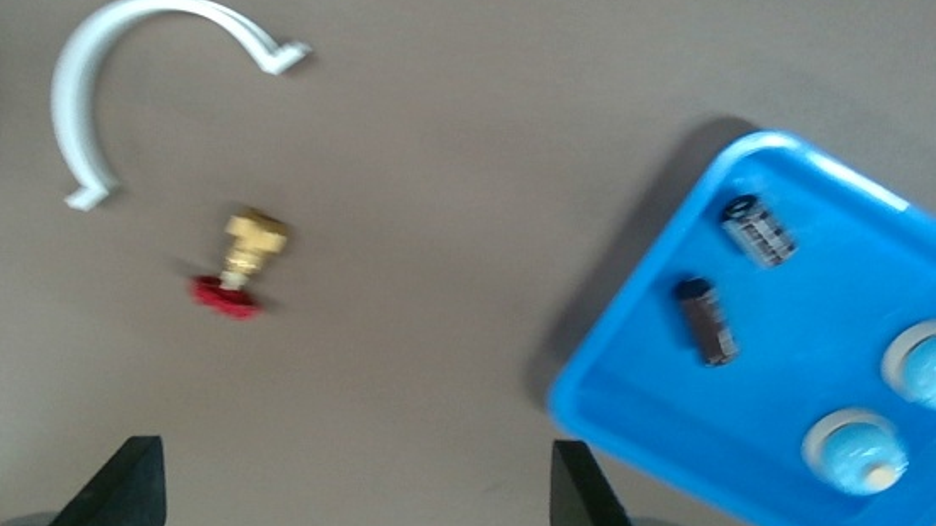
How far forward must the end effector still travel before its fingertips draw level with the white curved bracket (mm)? 279
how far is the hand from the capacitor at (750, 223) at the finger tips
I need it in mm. 380
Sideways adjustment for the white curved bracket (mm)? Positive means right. -188
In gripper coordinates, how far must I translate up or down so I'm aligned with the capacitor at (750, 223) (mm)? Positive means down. -40
